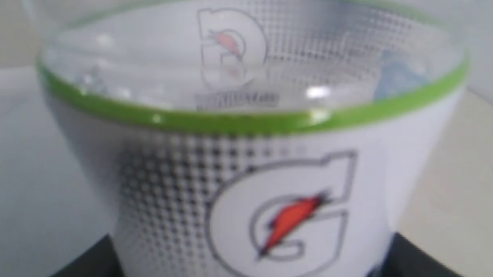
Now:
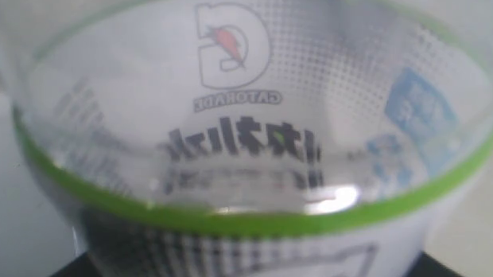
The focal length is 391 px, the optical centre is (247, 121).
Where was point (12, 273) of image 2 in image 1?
[54, 250]
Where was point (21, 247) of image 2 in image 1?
[64, 226]
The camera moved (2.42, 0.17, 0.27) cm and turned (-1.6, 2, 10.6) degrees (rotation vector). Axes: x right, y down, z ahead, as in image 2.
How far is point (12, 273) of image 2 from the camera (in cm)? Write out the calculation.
In image 1: (54, 250)
Lens distortion: small
Without the rotation = (54, 250) rotated by (1.6, -2, -10.6) degrees = (65, 275)
Disparity in x = 65 - 12 = 53 px
Pixels from centre = 65 - 247 = -182 px
Depth = (focal length * move right - pixels from centre * move ahead) / disparity = (391 * 2.42 - (-182) * 0.27) / 53 = (946.22 - (-49.14)) / 53 = 995.36 / 53 = 18.8 cm
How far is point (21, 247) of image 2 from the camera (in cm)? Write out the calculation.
In image 1: (64, 226)
Lens distortion: small
Without the rotation = (64, 226) rotated by (1.6, -2, -10.6) degrees = (71, 249)
Disparity in x = 71 - 21 = 50 px
Pixels from centre = 71 - 247 = -176 px
Depth = (focal length * move right - pixels from centre * move ahead) / disparity = (391 * 2.42 - (-176) * 0.27) / 50 = (946.22 - (-47.52)) / 50 = 993.74 / 50 = 19.9 cm
